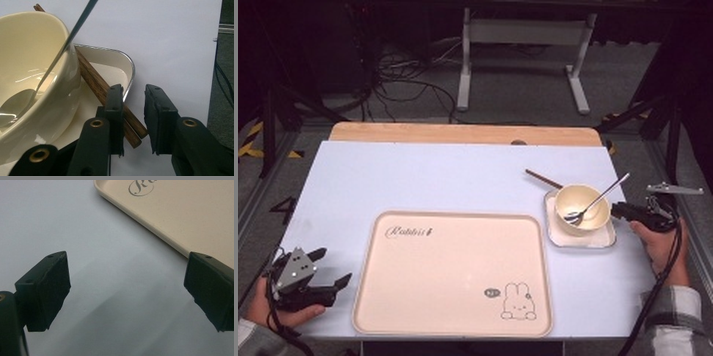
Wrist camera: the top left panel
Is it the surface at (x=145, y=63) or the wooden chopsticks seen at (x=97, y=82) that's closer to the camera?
The nearer one is the wooden chopsticks seen at (x=97, y=82).

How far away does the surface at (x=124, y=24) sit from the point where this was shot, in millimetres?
207 millimetres or so.

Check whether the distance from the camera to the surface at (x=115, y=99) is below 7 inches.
Yes.

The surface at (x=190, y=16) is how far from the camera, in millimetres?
Approximately 189 millimetres.

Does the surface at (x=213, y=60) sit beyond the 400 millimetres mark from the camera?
No.

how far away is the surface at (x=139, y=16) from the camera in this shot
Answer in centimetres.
It's roughly 21.0 centimetres from the lens.

